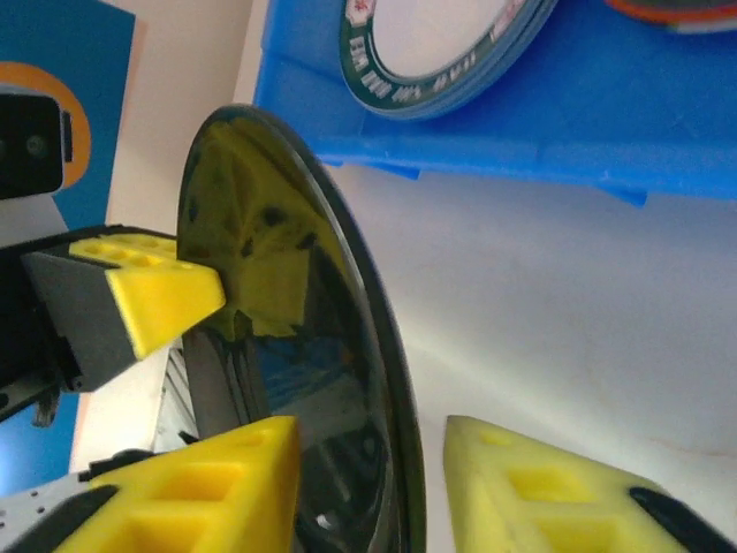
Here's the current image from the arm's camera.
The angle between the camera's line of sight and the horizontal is 38°.
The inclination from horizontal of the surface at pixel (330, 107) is 87°.
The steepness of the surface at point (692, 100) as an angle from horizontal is 1°.
